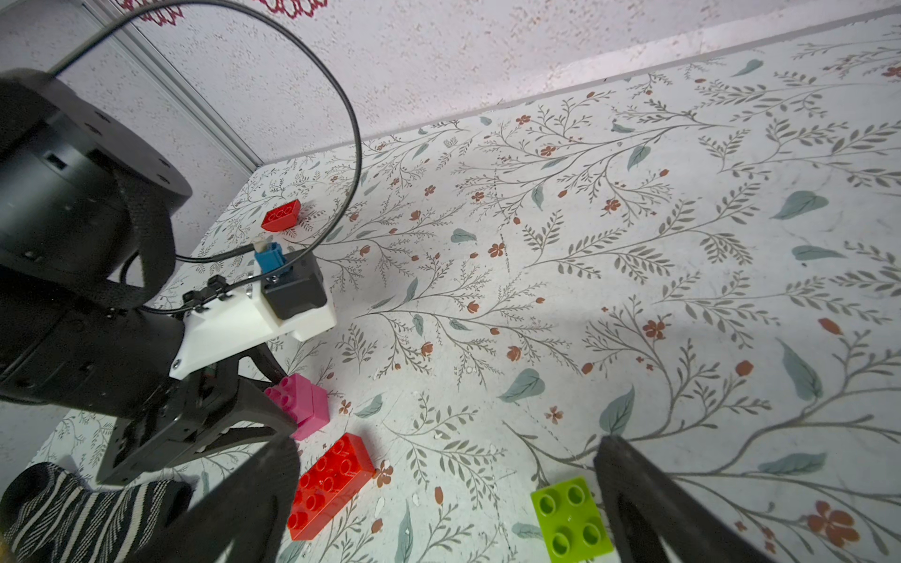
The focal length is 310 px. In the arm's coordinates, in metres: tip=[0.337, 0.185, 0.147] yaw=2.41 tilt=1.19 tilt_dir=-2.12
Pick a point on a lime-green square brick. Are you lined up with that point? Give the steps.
Lime-green square brick: pixel (574, 532)
Spot straight below the gripper: (532, 500)
Offset right in the image ≈ 0.019 m
Offset up in the image ≈ -0.014 m
Image right, in the arm's axes = (cos(yaw), sin(yaw)) = (cos(2.41), sin(2.41)) = (-0.744, 0.668)
Image up, in the arm's axes = (-sin(yaw), cos(yaw)) = (-0.668, -0.744)
Move = offset right * image right + offset up * image up = 0.019 * (-0.744, 0.668) + (-0.014) * (-0.668, -0.744) = (-0.005, 0.023) m
Target = tip + move = (0.337, 0.185) + (-0.005, 0.023) = (0.332, 0.208) m
Distance to move = sqrt((-0.005)^2 + 0.023^2) = 0.024 m
Lined up (within 0.02 m)? 0.024 >= 0.02, so no
